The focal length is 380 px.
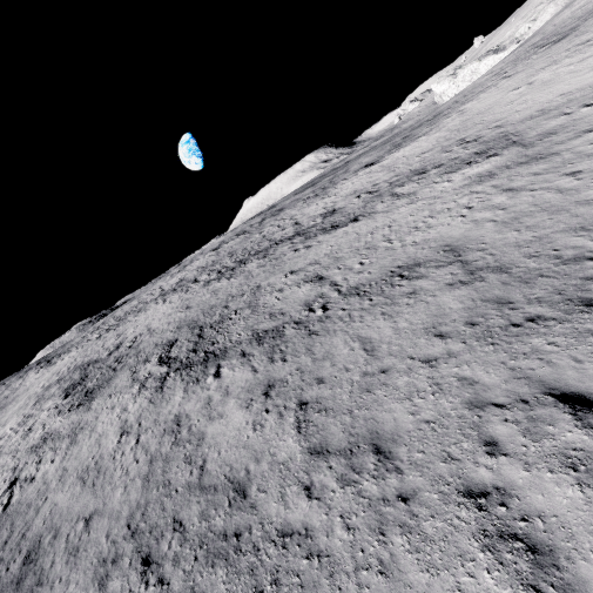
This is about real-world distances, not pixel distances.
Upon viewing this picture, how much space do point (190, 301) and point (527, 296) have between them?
2868cm

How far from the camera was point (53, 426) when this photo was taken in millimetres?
23257

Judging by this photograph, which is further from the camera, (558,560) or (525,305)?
(525,305)

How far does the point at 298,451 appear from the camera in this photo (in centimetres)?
1008

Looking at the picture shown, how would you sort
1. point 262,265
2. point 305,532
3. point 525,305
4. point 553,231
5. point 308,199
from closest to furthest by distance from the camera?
point 305,532 → point 525,305 → point 553,231 → point 262,265 → point 308,199

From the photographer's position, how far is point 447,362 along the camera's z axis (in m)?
10.1

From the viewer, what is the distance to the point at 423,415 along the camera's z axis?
9.03m

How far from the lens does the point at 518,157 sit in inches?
754

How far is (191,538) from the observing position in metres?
9.33

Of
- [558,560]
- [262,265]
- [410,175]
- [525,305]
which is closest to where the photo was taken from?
[558,560]

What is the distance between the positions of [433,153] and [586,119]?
1195 centimetres

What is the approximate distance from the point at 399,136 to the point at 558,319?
165 feet

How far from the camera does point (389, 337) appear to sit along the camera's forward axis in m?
12.5

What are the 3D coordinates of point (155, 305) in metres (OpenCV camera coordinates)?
(-17.08, 1.29, 45.69)

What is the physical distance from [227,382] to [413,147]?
101 feet

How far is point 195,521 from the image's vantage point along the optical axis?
976 centimetres

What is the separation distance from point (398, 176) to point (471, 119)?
8090 millimetres

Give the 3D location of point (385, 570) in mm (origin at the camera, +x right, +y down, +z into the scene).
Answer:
(1607, 4950, 6489)

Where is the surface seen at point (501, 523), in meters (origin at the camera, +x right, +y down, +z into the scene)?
(3.54, 3.92, 6.23)

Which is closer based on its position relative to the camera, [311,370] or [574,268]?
[574,268]

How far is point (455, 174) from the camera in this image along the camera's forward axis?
22.5 m

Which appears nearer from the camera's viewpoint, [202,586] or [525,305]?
[202,586]

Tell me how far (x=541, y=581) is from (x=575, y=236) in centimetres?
1020
